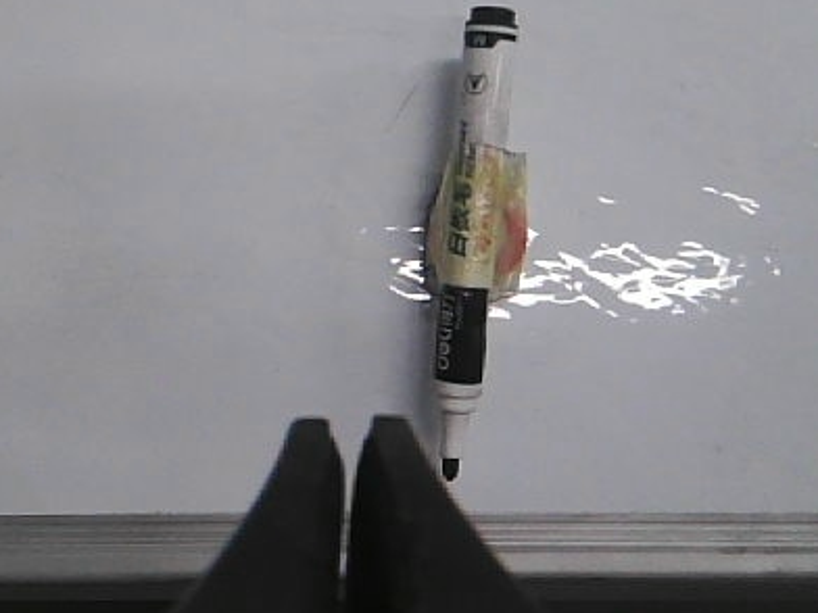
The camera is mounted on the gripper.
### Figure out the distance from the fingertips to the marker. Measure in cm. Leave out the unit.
17.6

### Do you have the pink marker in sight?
no

